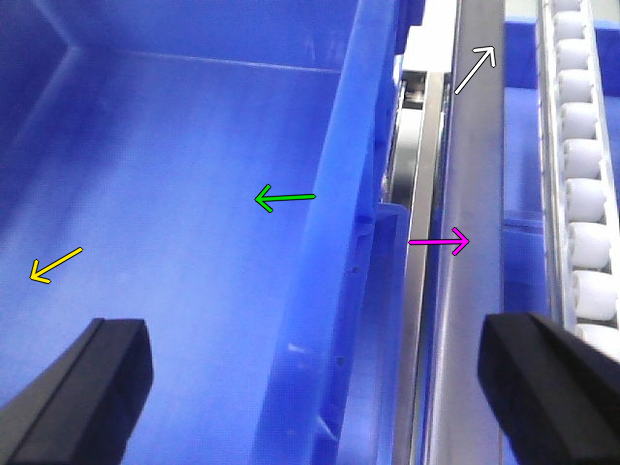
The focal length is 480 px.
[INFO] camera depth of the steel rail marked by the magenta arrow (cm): 29.3
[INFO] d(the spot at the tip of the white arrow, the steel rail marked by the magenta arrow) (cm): 16.8
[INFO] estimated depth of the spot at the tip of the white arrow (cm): 36.9
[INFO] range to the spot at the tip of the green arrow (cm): 34.7
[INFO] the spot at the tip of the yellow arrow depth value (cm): 33.2
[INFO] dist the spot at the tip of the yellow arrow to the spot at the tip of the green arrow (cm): 16.2
